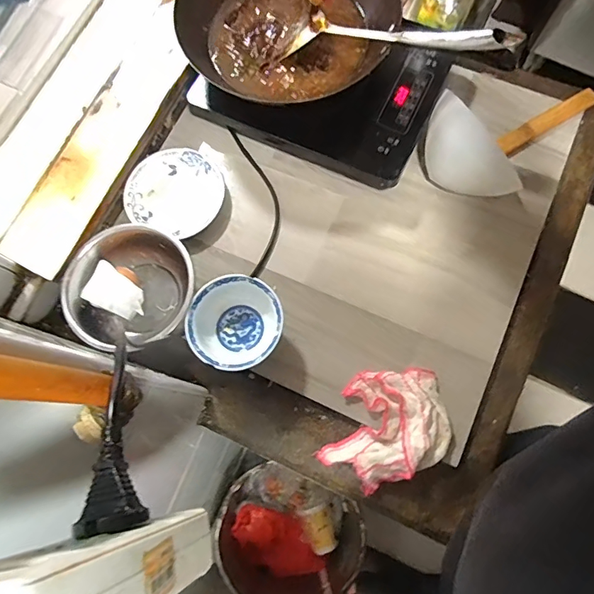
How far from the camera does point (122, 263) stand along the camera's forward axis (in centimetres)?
66.9

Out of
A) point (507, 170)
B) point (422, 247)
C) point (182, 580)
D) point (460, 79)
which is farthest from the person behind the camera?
point (460, 79)

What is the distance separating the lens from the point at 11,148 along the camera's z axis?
66.3cm

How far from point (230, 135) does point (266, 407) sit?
42.9cm

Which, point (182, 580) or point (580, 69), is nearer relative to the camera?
point (182, 580)

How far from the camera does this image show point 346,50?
2.181ft

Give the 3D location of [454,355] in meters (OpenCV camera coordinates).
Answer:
(0.217, 0.081, 0.625)

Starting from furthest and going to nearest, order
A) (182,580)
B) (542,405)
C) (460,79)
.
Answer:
1. (542,405)
2. (460,79)
3. (182,580)

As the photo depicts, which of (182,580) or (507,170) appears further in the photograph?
(507,170)

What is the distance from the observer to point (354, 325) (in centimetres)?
64.7

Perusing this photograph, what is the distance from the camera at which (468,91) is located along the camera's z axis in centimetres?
74.2

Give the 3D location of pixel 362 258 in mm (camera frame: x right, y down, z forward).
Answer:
(97, -57, 672)

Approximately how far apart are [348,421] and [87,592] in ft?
1.631

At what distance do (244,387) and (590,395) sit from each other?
1.121m

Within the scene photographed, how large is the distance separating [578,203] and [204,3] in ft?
2.108

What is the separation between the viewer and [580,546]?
0.810 feet

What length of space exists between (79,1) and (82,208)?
143.2cm

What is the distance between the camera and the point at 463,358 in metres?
0.624

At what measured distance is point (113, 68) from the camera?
0.694 meters

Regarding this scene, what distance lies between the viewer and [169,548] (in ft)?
0.678

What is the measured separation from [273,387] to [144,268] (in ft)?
0.860

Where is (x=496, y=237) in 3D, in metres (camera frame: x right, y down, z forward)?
(0.300, -0.089, 0.678)
